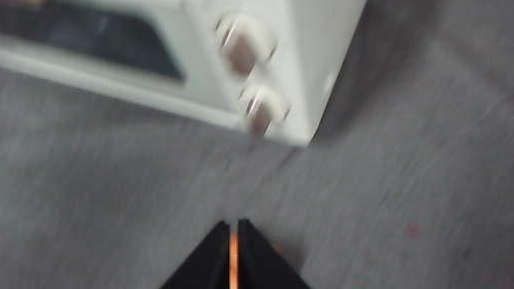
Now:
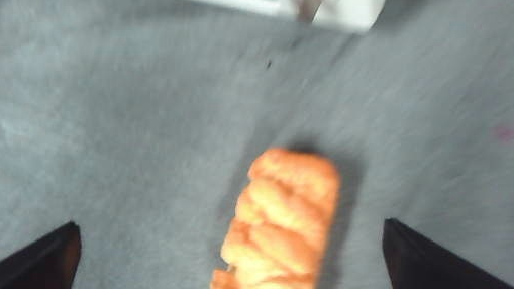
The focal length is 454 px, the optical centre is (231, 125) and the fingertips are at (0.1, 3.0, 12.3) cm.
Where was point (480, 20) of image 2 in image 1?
[394, 140]
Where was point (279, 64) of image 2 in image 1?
[236, 165]
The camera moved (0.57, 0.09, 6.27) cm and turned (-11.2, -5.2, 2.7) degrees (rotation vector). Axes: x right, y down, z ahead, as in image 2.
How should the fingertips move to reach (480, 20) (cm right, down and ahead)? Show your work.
Same point in image 1: (394, 140)
Lens distortion: small
Without the rotation = (394, 140) rotated by (11.2, 5.2, -2.7) degrees = (444, 40)
Disparity in x = 444 − 480 = -36 px
Pixels from centre = 444 − 231 = 213 px
Depth = (focal length × move right − pixels from centre × move ahead) / disparity = (454 × 0.57 − 213 × 6.27) / (-36) = (258.78 − 1335.51) / (-36) = -1076.73 / (-36) = 29.9 cm
Right of the camera ≈ 16.2 cm
Down from the camera ≈ -6.9 cm
From the fingertips = (right, down, depth) − fingertips = (16.2, -6.9, 29.9) − (0.1, 3.0, 12.3) = (16.1, -9.9, 17.6) cm
Between the fingers? no
